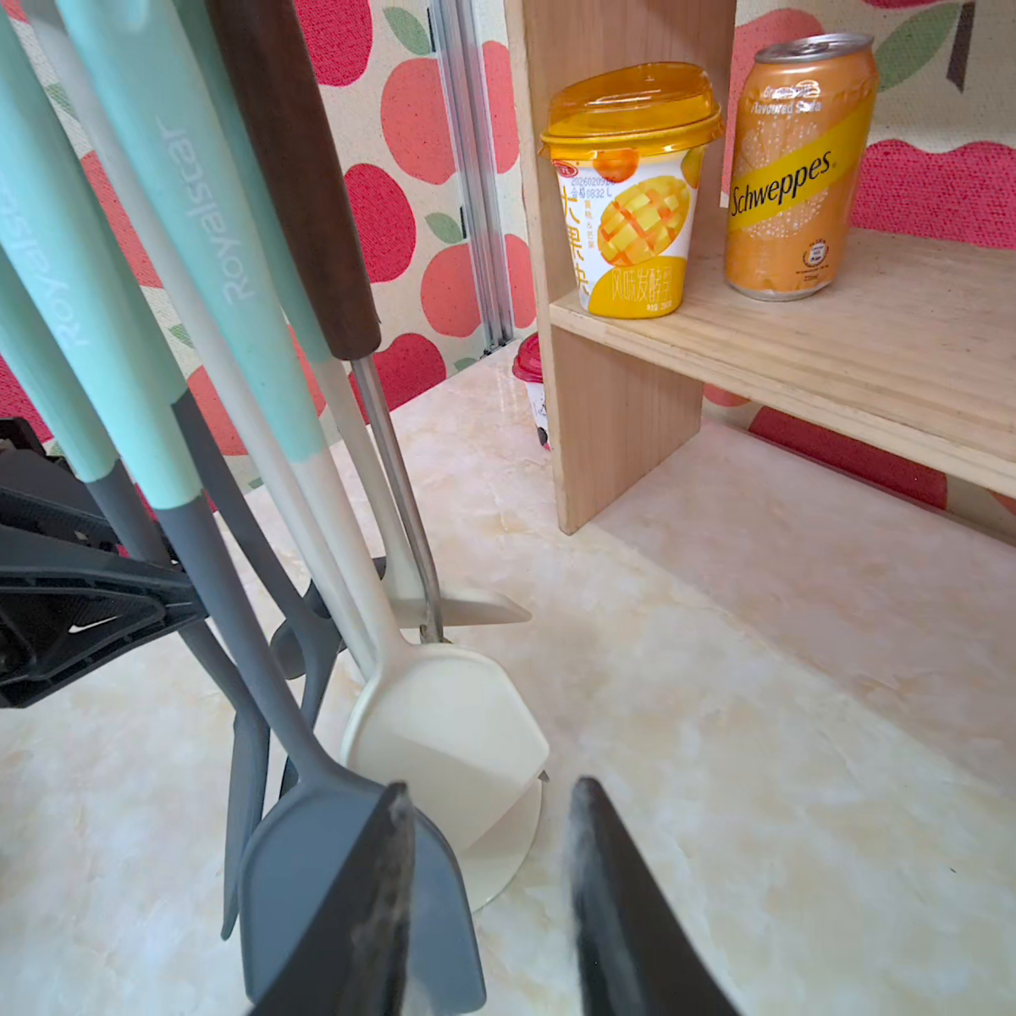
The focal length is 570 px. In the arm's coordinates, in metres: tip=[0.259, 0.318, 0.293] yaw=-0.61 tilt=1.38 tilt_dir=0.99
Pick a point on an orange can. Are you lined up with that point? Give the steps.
Orange can: pixel (811, 82)
Spot straight below the gripper: below the image
Error right in the image ≈ 0.164 m
Error up in the image ≈ 0.290 m
Image right, in the arm's axes = (cos(yaw), sin(yaw)) = (cos(-0.61), sin(-0.61)) = (0.820, -0.573)
Image up, in the arm's axes = (-sin(yaw), cos(yaw)) = (0.573, 0.820)
Move = error right × image right + error up × image up = 0.164 × (0.820, -0.573) + 0.290 × (0.573, 0.820) = (0.301, 0.144) m
Target = tip + move = (0.259, 0.318) + (0.301, 0.144) = (0.560, 0.462) m
Distance to move = √(0.301² + 0.144²) = 0.334 m
Lined up (within 0.02 m)? 0.334 ≥ 0.02, so no
